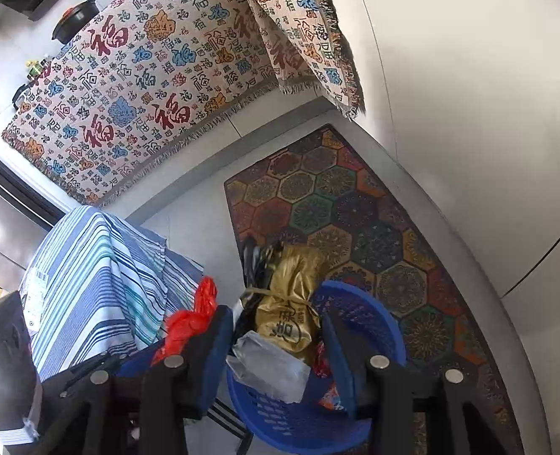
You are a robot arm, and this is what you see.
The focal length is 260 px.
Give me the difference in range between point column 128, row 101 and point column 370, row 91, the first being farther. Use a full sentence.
The difference in camera distance, point column 128, row 101 minus point column 370, row 91, is 14.7 centimetres.
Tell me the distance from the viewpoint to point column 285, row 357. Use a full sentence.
Along the camera's viewing axis, point column 285, row 357 is 10.4 centimetres out.
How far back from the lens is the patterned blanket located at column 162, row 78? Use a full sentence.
The scene depth at the patterned blanket located at column 162, row 78 is 62.8 centimetres.
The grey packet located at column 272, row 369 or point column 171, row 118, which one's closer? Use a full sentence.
Depth-wise, of point column 171, row 118 and the grey packet located at column 272, row 369, the nearer is the grey packet located at column 272, row 369.
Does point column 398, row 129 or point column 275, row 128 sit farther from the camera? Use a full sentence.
Comparing how far point column 398, row 129 and point column 275, row 128 are from the camera, the farther is point column 275, row 128.
